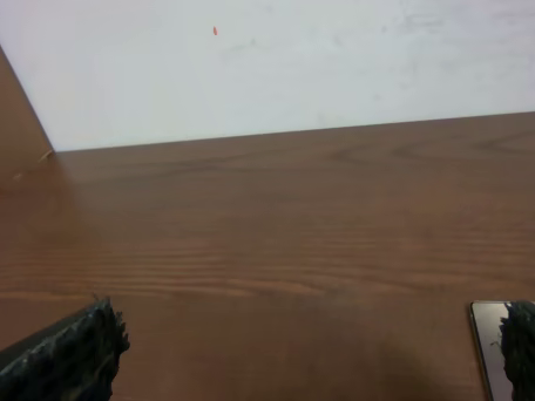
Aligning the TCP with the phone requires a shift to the right.
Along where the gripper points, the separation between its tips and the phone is 5.5 in.
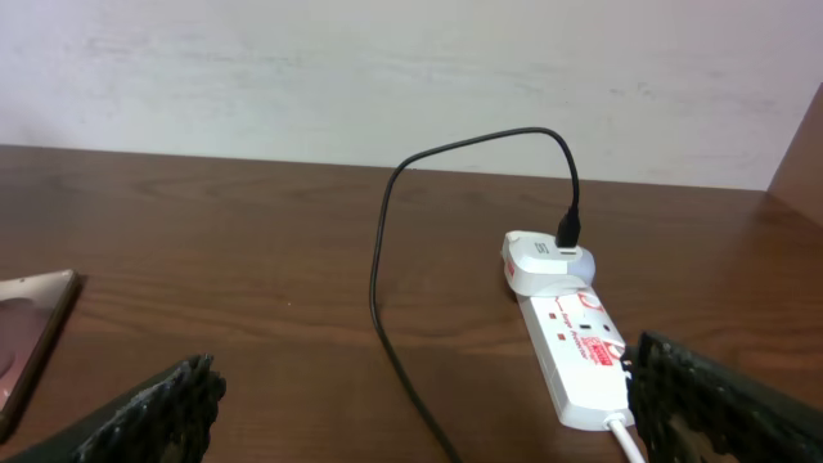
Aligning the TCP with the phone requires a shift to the left.
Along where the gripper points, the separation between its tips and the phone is 8.0 in.
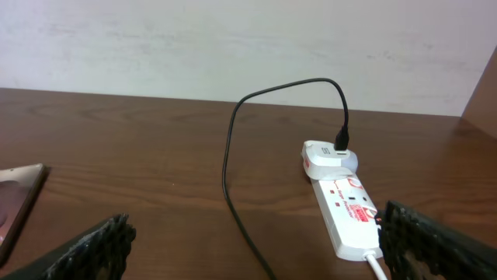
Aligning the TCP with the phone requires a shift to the left.
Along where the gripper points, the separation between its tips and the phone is 8.0 in.
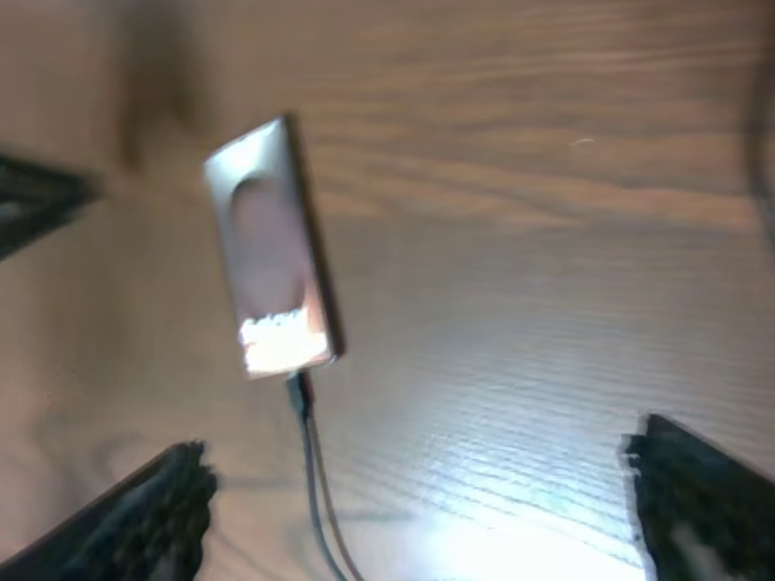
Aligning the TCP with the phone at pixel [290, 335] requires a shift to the left.
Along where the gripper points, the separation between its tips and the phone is 9.4 in.
